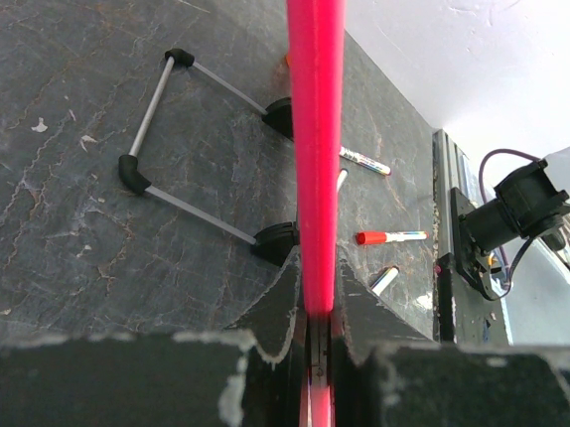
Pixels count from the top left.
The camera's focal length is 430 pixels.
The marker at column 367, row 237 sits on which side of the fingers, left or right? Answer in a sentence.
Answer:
The lateral correction needed for the marker at column 367, row 237 is to the right.
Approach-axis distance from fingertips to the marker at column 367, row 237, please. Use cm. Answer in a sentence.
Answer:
To be level with the marker at column 367, row 237, the gripper must still advance 15.6 cm.
